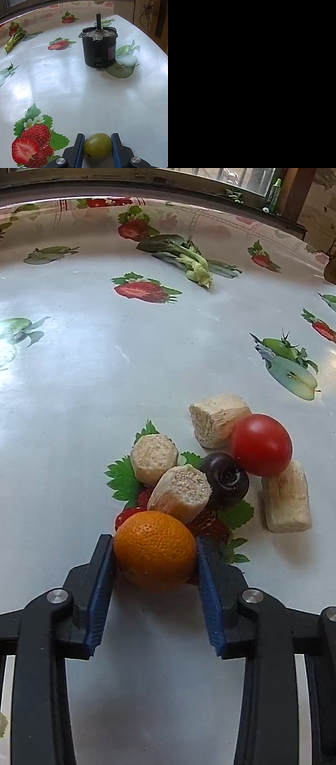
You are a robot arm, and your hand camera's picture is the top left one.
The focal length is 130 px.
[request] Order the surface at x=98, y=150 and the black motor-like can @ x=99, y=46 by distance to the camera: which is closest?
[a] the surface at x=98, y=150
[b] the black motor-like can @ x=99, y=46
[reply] a
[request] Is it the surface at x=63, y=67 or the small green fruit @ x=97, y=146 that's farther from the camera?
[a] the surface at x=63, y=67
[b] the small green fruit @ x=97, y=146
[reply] a
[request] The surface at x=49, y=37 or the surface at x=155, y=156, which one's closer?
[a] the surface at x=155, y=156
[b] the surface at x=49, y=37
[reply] a
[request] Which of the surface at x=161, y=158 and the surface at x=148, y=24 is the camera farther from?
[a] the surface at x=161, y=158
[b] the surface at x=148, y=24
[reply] b
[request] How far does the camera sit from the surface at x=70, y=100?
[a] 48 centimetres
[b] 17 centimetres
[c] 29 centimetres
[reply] b
